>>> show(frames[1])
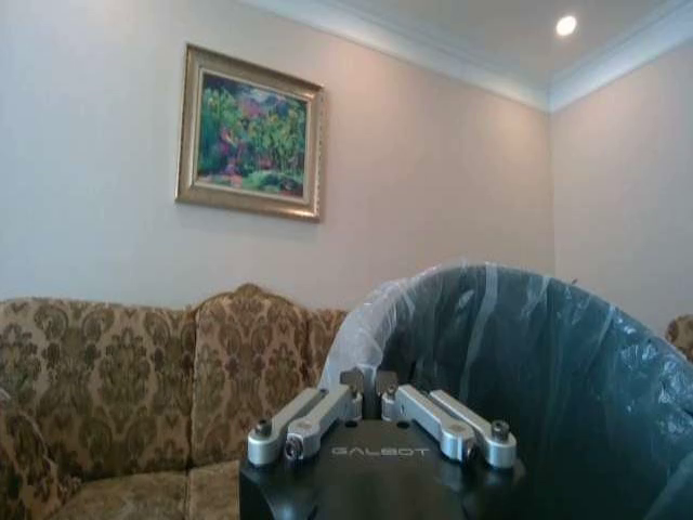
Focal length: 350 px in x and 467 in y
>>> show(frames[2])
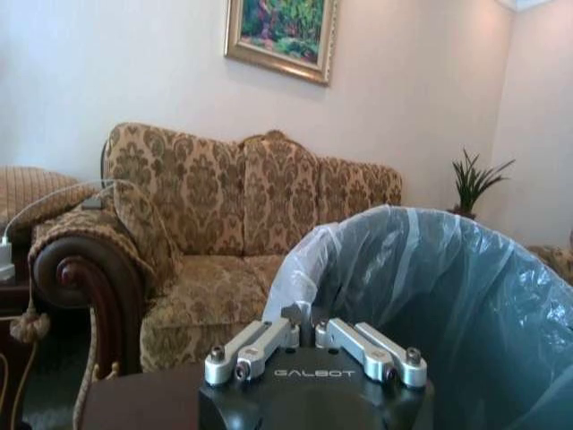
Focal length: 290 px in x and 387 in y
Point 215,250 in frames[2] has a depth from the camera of 5.4 feet.
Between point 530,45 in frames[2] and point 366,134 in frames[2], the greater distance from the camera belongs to point 530,45 in frames[2].
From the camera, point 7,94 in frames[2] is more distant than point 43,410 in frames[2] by 1.2 feet.
